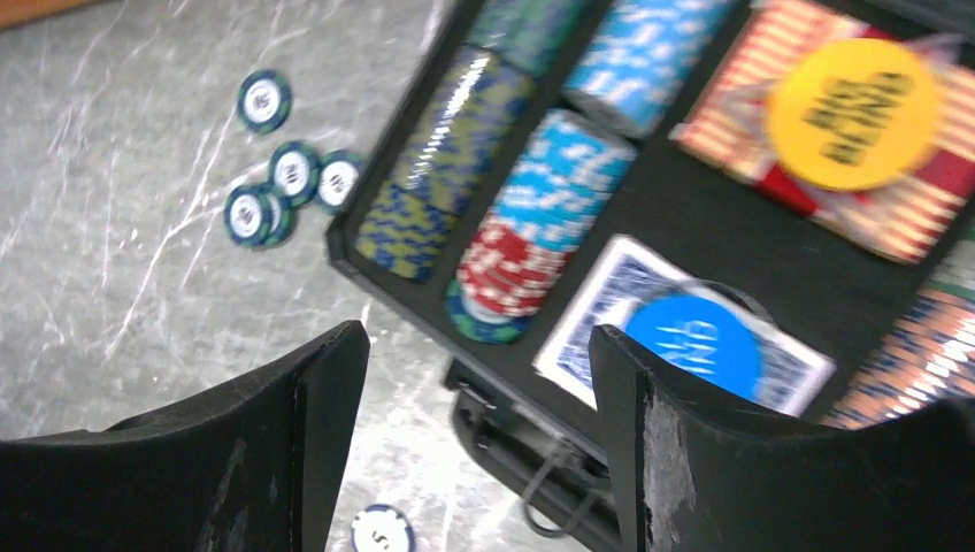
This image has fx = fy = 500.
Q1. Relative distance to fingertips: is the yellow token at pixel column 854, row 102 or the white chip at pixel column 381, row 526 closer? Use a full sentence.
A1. From the fingertips, the nearer of the yellow token at pixel column 854, row 102 and the white chip at pixel column 381, row 526 is the yellow token.

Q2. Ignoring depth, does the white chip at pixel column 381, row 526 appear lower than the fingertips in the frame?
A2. Yes.

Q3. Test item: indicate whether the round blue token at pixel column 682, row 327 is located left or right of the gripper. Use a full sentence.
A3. To grasp the round blue token at pixel column 682, row 327, the jaws have to slide right.

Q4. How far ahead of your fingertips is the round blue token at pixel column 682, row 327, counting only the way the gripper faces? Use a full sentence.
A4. For the fingertips to be even with the round blue token at pixel column 682, row 327, the arm must advance 0.7 inches.

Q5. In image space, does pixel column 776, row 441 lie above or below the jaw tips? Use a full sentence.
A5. In the photo, pixel column 776, row 441 is below the jaw tips.

